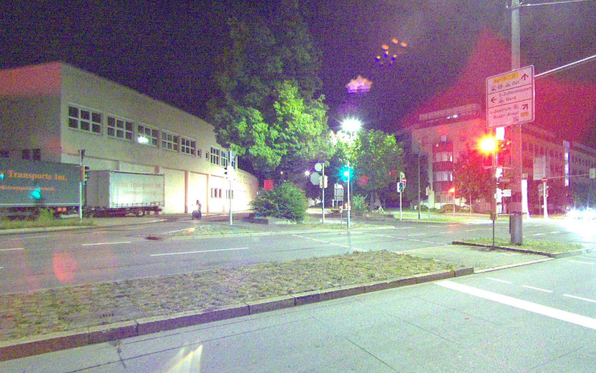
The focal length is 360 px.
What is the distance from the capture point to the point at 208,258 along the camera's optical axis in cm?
862

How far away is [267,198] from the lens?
24.3 meters

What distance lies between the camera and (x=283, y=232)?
16.2 meters

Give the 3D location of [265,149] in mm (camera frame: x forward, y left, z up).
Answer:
(22116, 1977, 2178)

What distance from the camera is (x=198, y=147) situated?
4656 cm

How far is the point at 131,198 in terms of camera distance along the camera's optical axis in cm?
2987

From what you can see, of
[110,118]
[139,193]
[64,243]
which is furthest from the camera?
[110,118]

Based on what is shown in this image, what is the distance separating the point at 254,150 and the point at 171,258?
14.0 metres

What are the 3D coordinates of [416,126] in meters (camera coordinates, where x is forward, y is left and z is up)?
(73.82, -24.06, 11.58)

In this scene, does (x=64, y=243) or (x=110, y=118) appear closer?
(x=64, y=243)

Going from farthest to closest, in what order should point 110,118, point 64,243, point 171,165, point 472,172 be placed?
point 472,172 > point 171,165 > point 110,118 > point 64,243

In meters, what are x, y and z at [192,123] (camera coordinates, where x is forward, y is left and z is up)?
(44.79, 13.15, 7.50)

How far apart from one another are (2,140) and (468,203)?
6364 centimetres

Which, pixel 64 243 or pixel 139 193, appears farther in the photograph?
pixel 139 193

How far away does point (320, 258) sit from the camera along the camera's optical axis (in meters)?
7.85

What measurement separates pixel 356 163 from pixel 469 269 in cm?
3249

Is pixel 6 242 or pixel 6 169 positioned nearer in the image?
pixel 6 242

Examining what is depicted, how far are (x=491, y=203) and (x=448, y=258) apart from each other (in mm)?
67558

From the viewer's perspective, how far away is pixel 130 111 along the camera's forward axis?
112 ft

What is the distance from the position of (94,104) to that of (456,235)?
29557mm

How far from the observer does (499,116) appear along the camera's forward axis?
41.6ft

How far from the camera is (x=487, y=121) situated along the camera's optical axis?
13.0 meters

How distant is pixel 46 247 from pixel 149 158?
92.6 ft
